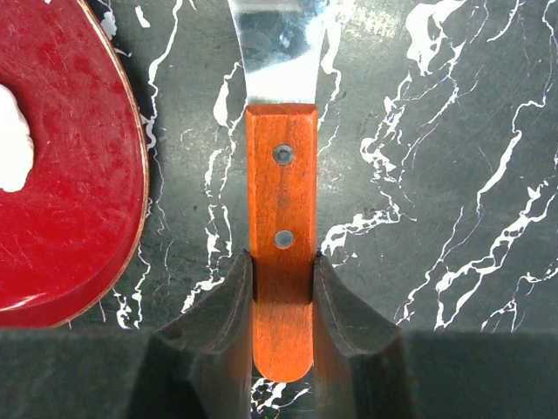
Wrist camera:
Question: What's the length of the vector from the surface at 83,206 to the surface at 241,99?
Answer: Straight-line distance, the surface at 83,206 to the surface at 241,99: 130 millimetres.

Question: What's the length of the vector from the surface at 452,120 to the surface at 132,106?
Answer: Straight-line distance, the surface at 452,120 to the surface at 132,106: 203 millimetres.

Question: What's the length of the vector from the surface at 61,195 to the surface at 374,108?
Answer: Straight-line distance, the surface at 61,195 to the surface at 374,108: 215 millimetres.

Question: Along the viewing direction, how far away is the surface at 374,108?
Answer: The camera sees the surface at 374,108 at a depth of 242 millimetres.

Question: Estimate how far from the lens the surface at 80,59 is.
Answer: The distance from the camera to the surface at 80,59 comes out to 218 millimetres.

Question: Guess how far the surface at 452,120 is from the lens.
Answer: From where the picture was taken, the surface at 452,120 is about 247 millimetres away.

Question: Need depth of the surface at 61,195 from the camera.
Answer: From the viewpoint of this photo, the surface at 61,195 is 256 millimetres away.

